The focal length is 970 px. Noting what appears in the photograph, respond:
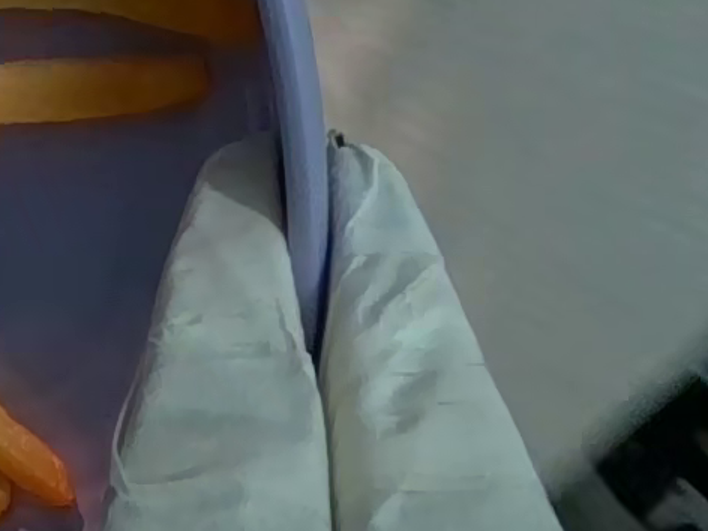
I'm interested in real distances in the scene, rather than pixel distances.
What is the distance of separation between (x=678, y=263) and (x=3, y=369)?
0.595 ft

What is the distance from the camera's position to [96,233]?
16.3cm

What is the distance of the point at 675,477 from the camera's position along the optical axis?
3.182 ft

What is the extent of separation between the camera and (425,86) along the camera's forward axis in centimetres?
27.7

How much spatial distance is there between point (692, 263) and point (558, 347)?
0.142ft

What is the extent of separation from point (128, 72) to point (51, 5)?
1.6 centimetres

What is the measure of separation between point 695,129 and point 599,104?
2.4cm

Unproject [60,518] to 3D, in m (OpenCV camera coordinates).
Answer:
(-0.053, 0.046, 0.172)

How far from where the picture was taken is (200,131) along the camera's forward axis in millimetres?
146

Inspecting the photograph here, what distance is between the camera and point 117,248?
16.2 cm

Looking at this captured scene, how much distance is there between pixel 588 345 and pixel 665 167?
0.06m

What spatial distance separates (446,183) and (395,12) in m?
0.05

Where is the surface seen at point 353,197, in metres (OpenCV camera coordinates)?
(0.000, -0.008, 0.113)

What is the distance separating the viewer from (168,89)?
14.3 centimetres

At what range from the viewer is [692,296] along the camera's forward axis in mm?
277

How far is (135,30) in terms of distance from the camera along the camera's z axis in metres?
0.15

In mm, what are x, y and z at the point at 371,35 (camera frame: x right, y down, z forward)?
(4, -65, 275)

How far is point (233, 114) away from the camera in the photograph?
142mm
